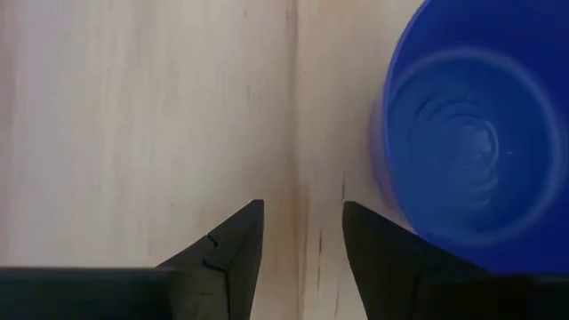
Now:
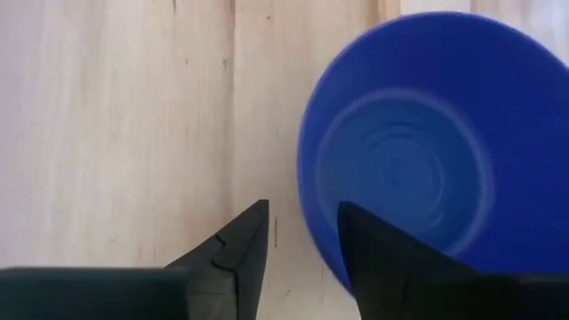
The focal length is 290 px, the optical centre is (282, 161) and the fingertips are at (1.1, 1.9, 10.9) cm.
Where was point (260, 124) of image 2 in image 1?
[327, 81]
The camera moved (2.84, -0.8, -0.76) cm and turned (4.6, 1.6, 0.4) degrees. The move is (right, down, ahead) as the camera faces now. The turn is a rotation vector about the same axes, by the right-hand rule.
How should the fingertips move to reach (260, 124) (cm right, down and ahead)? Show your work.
Match in image 1: (327, 81)
Lens distortion: small
Without the rotation = (327, 81) rotated by (-4.6, -1.6, -0.4) degrees = (318, 106)
Shift in x = 318 - 260 = 58 px
Pixels from centre = 318 - 282 = 36 px
Depth = (focal length · move right - pixels from centre · move ahead) / shift = (290 · 2.84 - 36 · (-0.76)) / 58 = (823.6 - (-27.36)) / 58 = 850.96 / 58 = 14.7 cm
Right of the camera = (x - centre x) · depth / focal length = (260 - 282) · 14.7 / 290 = -1.1 cm
Down from the camera = (y - centre y) · depth / focal length = (124 - 161) · 14.7 / 290 = -1.9 cm
Offset = (right, down, depth) - fingertips = (-1.1, -1.9, 14.7) - (1.1, 1.9, 10.9) = (-2.2, -3.8, 3.8) cm
Would the fingertips close on that exact spot? no
